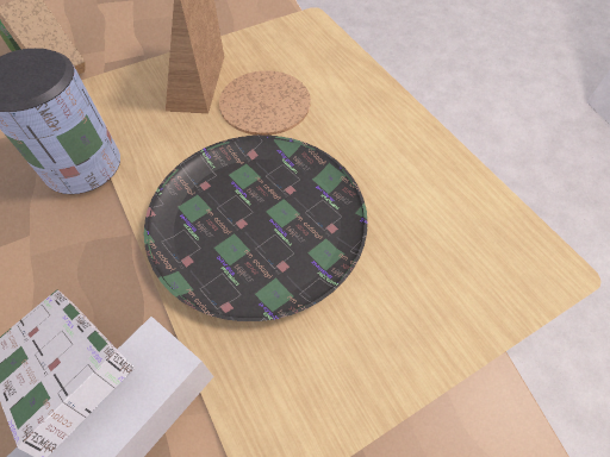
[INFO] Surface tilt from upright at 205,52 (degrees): 0 deg
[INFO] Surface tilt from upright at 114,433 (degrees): 90 deg
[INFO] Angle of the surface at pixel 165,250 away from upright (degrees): 67 deg
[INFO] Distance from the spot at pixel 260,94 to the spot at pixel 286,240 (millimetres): 194 millimetres
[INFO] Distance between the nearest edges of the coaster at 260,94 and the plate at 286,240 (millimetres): 17 millimetres
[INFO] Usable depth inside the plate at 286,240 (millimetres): 11 millimetres
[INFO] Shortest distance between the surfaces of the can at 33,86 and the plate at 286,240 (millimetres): 55 millimetres
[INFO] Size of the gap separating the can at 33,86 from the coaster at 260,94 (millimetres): 113 millimetres
